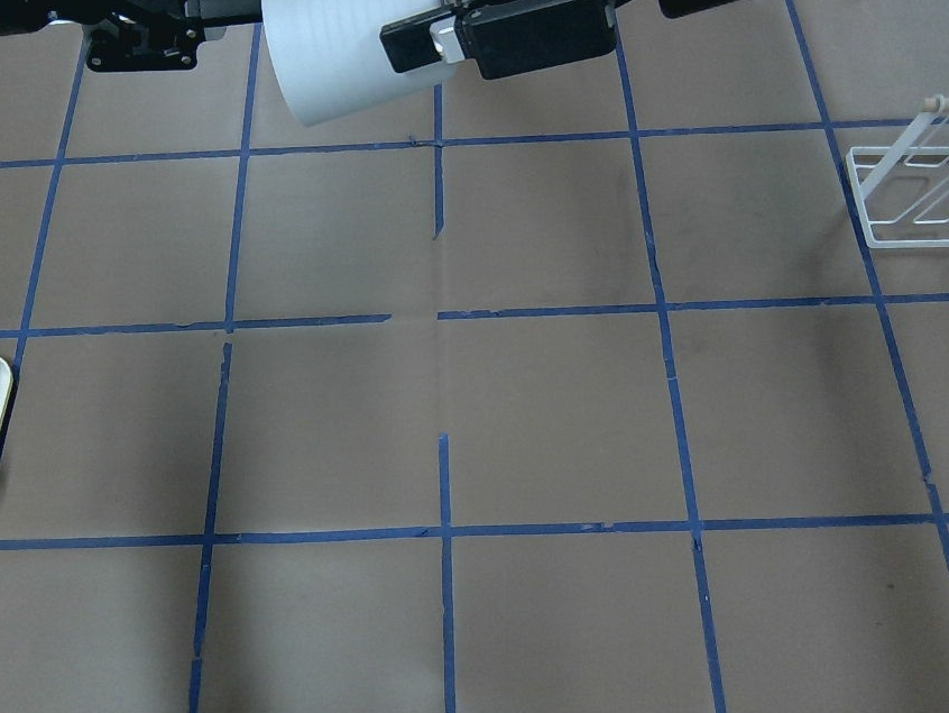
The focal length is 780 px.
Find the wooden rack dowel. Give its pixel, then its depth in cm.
(929, 103), 76.0 cm
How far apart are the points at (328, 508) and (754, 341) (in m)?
0.490
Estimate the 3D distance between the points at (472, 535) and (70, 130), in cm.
73.7
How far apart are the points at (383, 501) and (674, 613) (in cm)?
30.1
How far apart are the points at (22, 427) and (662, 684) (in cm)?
70.9
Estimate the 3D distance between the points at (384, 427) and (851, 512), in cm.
47.5
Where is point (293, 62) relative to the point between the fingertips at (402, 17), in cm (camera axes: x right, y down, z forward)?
-5.1, 2.9, -2.0
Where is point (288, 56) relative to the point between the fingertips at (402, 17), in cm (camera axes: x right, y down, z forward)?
-5.3, 2.7, -2.1
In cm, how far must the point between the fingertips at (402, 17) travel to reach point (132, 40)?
15.6
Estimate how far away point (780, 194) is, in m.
0.924
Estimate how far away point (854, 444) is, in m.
0.800
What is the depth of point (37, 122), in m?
1.035
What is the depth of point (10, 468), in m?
0.834
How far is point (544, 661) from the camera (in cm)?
72.9
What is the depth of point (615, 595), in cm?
75.1
